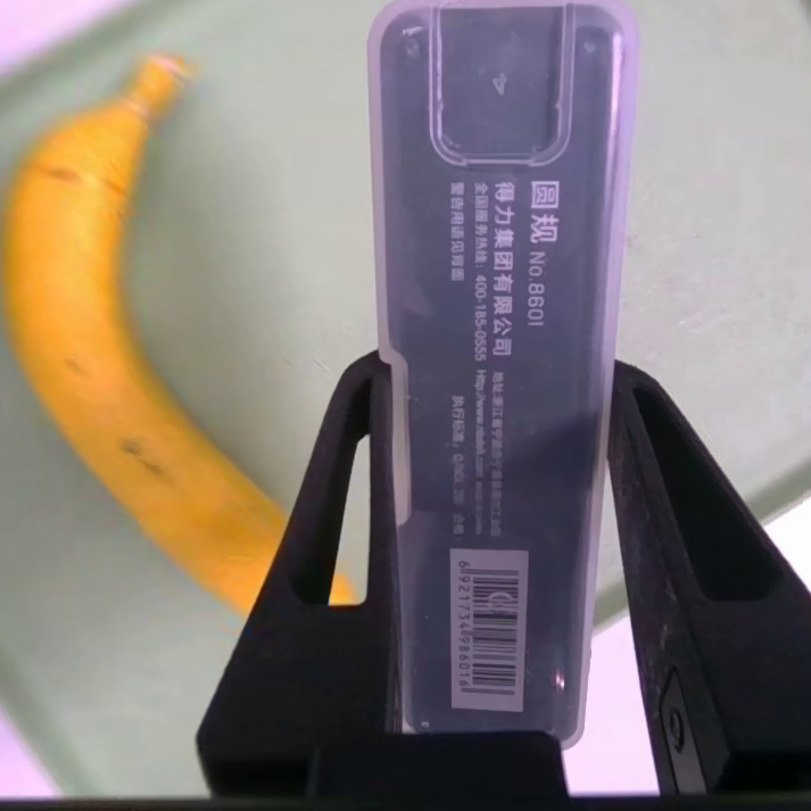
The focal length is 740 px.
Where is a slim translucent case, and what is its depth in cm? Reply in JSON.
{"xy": [502, 69], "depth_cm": 12.2}
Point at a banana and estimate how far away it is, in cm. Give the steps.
Location: (204, 513)
Edge pixels: (78, 115), (177, 563)
Apparent size = sqrt((177 - 78)^2 + (563 - 115)^2) = 459 px
Physical size ≈ 14.1 cm
Distance from the camera = focal length * physical size / apparent size = 740 * 14.1 / 459 = 22.7 cm
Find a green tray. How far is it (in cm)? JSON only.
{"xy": [810, 312], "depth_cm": 27.3}
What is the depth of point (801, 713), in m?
0.08
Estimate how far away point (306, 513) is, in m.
0.11
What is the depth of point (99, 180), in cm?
21.9
